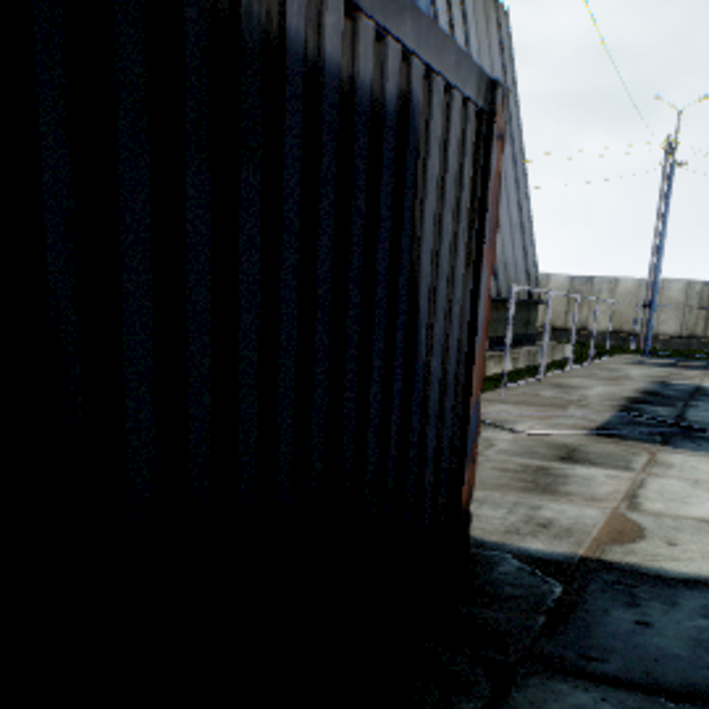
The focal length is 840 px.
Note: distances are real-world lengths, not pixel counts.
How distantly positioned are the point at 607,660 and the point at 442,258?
91.8 inches

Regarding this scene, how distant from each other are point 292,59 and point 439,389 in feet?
7.39

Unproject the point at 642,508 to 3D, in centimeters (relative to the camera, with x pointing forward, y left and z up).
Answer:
(781, -275, -148)

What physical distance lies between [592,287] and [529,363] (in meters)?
21.6

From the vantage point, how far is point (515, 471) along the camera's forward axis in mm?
9342

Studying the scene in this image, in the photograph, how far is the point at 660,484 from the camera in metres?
9.00

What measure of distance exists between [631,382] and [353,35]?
68.1ft

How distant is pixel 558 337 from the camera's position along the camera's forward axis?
47977 millimetres

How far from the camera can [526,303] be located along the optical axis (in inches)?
1165

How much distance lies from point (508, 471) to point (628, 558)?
3.24 metres

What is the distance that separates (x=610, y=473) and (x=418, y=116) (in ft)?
20.7

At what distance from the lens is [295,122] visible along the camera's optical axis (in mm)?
3201

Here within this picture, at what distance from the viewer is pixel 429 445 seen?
15.9 ft

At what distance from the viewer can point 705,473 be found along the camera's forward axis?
32.0ft

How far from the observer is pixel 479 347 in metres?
5.42

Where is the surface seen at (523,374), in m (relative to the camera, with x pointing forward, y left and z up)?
(23.74, -4.76, -0.72)

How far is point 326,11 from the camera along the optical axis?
133 inches

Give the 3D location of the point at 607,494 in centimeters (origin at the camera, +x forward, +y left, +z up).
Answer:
(832, -257, -145)
